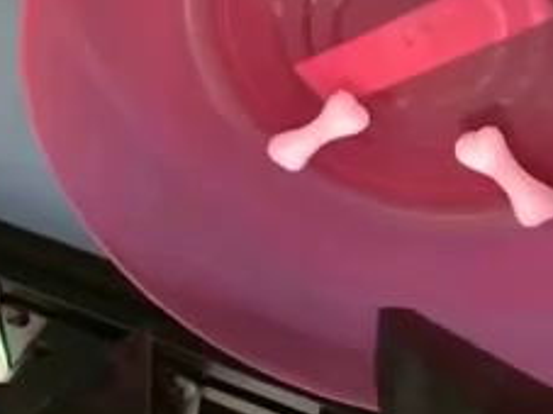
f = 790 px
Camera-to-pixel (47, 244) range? 23.4 cm
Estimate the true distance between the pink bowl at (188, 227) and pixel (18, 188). 8.9 cm
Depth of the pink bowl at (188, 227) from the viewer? 16.3 cm
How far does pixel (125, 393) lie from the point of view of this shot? 8.2 cm
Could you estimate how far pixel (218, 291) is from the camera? 16.4 cm
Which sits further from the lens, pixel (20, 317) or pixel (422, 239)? pixel (20, 317)
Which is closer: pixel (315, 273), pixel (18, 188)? pixel (315, 273)
